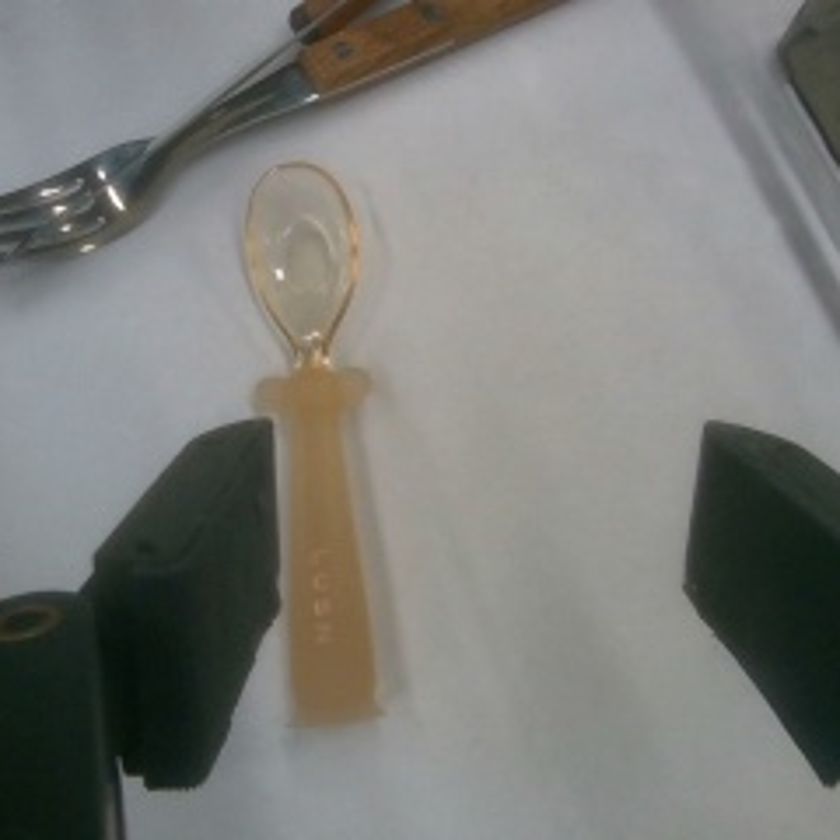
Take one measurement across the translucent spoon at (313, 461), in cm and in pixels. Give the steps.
Actual size ≈ 13.8 cm
Endpoints: (297, 165), (328, 721)
Size in the image = √((328 - 297)² + (721 - 165)²) = 557 px
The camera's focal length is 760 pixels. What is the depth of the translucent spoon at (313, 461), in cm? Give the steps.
Distance = focal length · actual size / size in the image = 760 · 13.8 / 557 = 18.8 cm
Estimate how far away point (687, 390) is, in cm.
19.1
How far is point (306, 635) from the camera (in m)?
0.157
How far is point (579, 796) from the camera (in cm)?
16.7
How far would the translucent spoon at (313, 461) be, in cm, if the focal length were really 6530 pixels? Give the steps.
Distance = focal length · actual size / size in the image = 6530 · 13.8 / 557 = 161.8 cm
